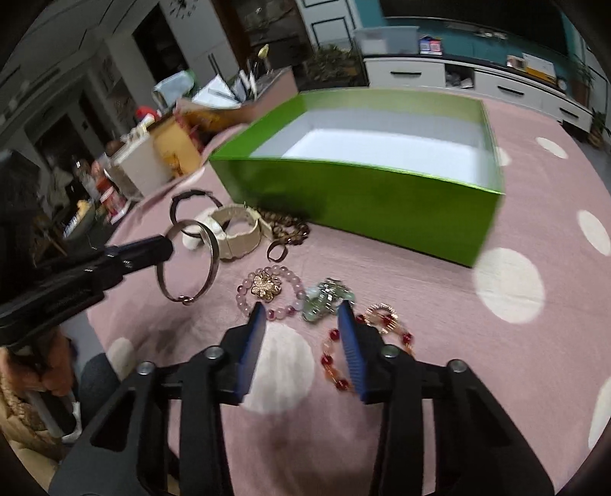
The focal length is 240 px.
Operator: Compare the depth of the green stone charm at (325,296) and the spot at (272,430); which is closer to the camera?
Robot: spot at (272,430)
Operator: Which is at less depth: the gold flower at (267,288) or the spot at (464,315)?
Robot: spot at (464,315)
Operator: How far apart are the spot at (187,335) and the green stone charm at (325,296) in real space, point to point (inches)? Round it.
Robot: 5
